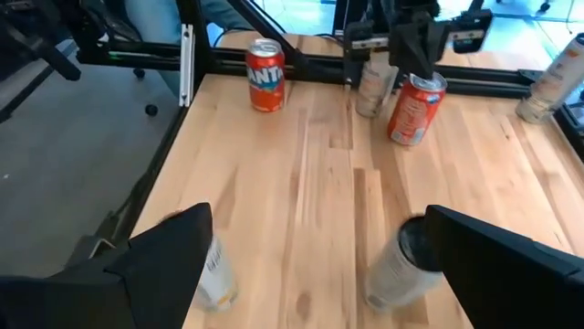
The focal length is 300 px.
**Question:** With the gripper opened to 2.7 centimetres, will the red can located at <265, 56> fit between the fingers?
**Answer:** no

